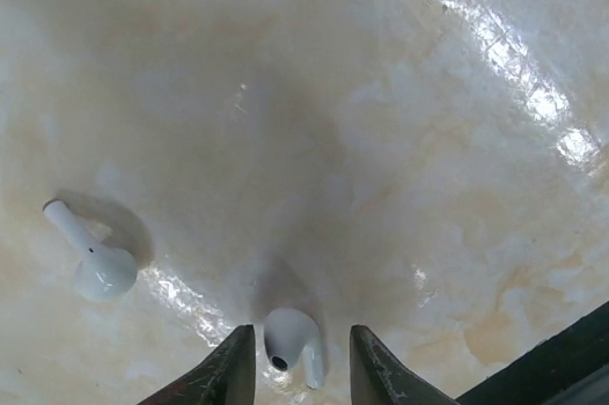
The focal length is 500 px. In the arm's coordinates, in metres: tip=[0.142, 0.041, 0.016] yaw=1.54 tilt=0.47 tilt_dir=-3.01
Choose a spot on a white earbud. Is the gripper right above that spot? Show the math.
White earbud: pixel (290, 333)
Spot straight below the gripper: (303, 331)
Offset right in the image ≈ -0.004 m
Offset up in the image ≈ 0.000 m
Image right, in the arm's axes = (cos(yaw), sin(yaw)) = (cos(1.54), sin(1.54)) = (0.031, 1.000)
Image up, in the arm's axes = (-sin(yaw), cos(yaw)) = (-1.000, 0.031)
Move = offset right · image right + offset up · image up = -0.004 · (0.031, 1.000) + 0.000 · (-1.000, 0.031) = (0.000, -0.004) m
Goal = tip + move = (0.142, 0.041) + (0.000, -0.004) = (0.142, 0.037) m
Length of the move = √(0.000² + (-0.004)²) = 0.004 m
Lined up (within 0.02 m)? 0.004 < 0.02, so yes
